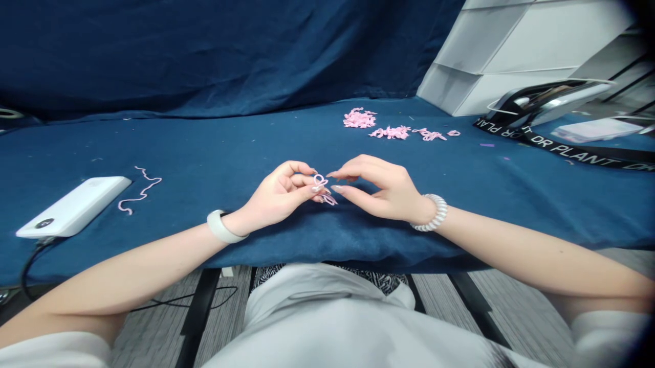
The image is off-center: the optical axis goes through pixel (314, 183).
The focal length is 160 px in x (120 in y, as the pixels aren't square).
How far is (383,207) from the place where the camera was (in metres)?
0.172

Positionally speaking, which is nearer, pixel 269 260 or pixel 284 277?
pixel 269 260

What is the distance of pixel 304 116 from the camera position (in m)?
0.540

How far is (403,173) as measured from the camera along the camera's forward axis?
165 millimetres

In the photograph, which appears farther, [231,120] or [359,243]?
[231,120]

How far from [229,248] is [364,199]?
206 mm

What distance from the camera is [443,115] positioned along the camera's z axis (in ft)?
1.626

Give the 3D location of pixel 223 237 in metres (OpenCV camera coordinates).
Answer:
(-0.105, 0.083, 0.186)

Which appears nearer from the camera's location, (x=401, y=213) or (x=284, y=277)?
(x=401, y=213)

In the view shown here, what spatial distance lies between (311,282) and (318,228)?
0.167 m

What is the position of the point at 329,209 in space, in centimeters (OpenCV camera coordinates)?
(2.3, 5.6, 26.1)

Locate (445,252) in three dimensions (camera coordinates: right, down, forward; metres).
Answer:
(0.176, 0.123, 0.216)

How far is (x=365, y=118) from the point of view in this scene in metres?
0.481

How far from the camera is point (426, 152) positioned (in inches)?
14.50

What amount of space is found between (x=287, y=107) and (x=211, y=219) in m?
0.601

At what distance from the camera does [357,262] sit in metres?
0.323

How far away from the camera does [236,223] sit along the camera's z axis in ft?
0.605

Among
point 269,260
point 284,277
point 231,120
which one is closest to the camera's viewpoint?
point 269,260

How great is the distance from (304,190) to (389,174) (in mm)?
95

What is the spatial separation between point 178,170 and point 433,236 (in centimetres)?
51.4

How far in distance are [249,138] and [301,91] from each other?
27.7 cm

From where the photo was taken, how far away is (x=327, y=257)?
0.214 m

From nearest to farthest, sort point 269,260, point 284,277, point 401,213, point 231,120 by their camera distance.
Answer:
point 401,213 < point 269,260 < point 284,277 < point 231,120
